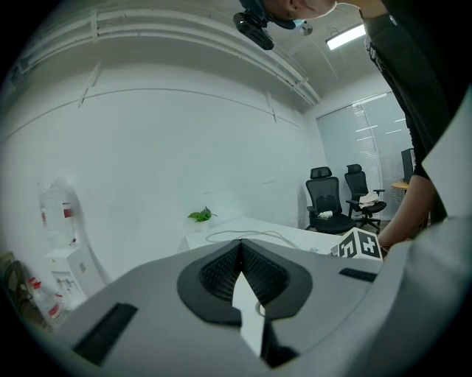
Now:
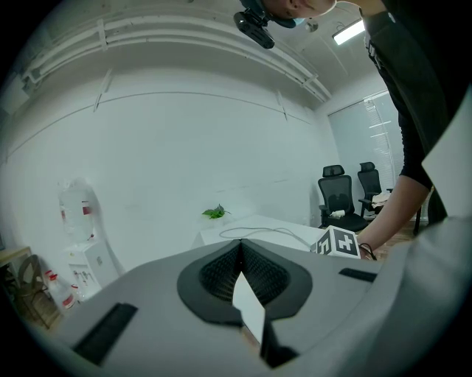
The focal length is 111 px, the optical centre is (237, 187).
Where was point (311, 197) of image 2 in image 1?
[299, 199]
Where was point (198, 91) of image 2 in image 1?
[186, 89]
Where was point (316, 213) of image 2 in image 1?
[303, 215]
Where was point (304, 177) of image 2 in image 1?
[292, 178]
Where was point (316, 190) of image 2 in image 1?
[304, 191]
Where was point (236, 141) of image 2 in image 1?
[224, 141]
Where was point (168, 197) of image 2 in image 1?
[151, 199]
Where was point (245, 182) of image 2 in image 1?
[232, 184]
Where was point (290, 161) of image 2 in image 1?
[278, 163]
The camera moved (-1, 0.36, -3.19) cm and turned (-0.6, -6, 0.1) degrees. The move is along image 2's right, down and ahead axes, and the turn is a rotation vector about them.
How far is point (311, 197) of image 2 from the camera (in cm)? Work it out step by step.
Same point in image 1: (299, 199)
Lens distortion: too large to triangulate
Estimated depth ~ 176.4 cm
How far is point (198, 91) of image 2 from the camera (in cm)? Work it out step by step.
Same point in image 1: (186, 89)
Lens distortion: too large to triangulate
Estimated depth ~ 99.4 cm
